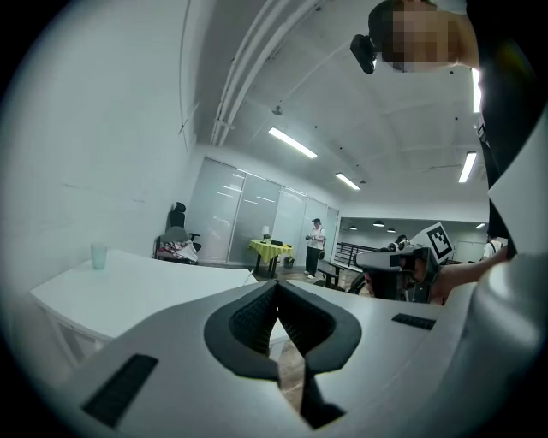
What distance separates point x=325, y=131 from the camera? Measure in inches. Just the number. 106.0
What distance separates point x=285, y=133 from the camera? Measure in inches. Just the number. 82.3
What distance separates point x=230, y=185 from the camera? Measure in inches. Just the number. 111.6
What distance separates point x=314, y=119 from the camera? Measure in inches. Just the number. 95.4
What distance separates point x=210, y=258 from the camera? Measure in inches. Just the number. 103.1
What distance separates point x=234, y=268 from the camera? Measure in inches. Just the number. 107.7
